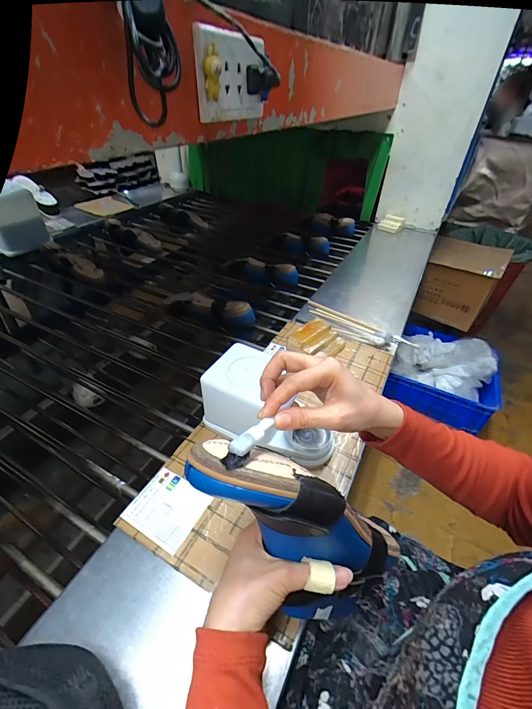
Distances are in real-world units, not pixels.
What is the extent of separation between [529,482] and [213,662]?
0.317 metres

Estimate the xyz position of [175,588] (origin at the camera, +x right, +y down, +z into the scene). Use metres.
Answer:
(-0.097, 0.251, 0.335)

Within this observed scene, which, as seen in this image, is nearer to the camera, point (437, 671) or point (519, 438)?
point (437, 671)

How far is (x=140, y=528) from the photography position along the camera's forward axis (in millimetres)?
371

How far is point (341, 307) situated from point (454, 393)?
77.3 centimetres

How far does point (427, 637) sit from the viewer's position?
0.560 feet

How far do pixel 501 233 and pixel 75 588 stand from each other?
2.628 m

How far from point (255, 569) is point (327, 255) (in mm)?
1038

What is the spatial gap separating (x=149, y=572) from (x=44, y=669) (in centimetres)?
11.2

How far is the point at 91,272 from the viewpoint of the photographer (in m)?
0.922

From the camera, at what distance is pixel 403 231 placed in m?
1.272

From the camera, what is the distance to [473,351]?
1370 millimetres

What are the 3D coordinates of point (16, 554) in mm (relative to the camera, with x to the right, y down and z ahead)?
(-313, 251, 393)

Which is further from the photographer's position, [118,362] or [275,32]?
[118,362]

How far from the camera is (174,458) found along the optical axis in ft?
1.462

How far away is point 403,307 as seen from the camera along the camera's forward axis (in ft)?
2.644

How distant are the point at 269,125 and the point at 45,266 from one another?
0.909 m

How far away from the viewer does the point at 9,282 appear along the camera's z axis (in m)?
1.034

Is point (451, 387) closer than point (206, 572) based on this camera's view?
No

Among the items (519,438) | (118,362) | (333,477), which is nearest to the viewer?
(333,477)

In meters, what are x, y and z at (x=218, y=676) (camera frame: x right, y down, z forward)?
(-0.031, 0.213, 0.207)

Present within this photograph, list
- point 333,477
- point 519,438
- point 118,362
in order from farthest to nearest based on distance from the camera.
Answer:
point 519,438, point 118,362, point 333,477

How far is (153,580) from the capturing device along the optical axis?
34.0cm
